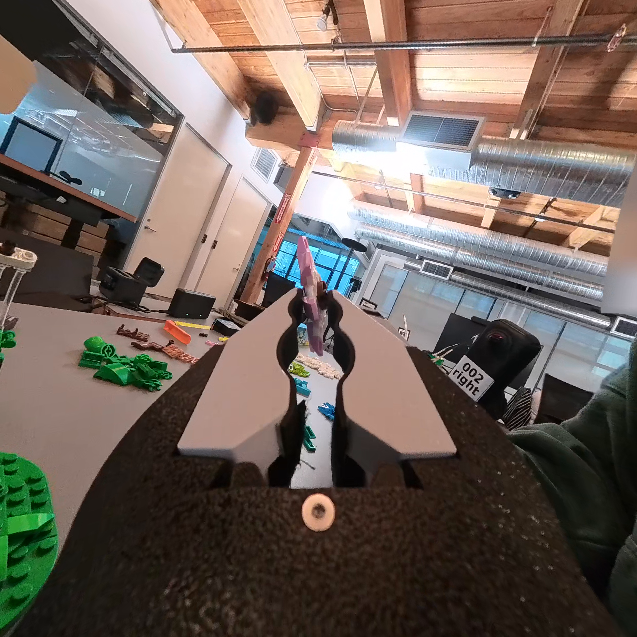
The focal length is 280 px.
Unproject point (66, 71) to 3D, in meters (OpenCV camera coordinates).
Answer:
(-2.443, -2.390, 2.661)

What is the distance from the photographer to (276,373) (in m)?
0.083

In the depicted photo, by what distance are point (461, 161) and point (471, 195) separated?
2206 millimetres

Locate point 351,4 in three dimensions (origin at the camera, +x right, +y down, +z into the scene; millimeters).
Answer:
(287, -2826, 2521)

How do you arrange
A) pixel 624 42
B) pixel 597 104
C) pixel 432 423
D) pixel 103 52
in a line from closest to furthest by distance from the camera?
pixel 432 423 < pixel 624 42 < pixel 597 104 < pixel 103 52

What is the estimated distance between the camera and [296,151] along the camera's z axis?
416.0 cm

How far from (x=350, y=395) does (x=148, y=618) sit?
55 mm

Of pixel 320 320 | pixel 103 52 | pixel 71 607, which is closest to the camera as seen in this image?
pixel 71 607

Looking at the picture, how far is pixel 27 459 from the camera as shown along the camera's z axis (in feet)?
0.466

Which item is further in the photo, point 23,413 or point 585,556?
point 585,556

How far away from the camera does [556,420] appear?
5.757 feet

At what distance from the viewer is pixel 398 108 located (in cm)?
297.6

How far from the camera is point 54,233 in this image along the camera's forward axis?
3.044 meters

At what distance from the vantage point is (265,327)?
4.08 inches

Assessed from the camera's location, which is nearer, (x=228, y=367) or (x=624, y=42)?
(x=228, y=367)

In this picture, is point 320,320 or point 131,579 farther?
point 320,320

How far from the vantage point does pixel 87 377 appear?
0.233m

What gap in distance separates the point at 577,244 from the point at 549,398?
3.525 metres

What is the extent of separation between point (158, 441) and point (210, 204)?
5.145 m

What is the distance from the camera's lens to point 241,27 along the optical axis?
3.200 metres

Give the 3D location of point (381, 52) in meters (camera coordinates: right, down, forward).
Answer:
(0.549, -2.334, 2.456)

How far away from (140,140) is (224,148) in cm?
122.4

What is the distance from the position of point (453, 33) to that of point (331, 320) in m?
3.543
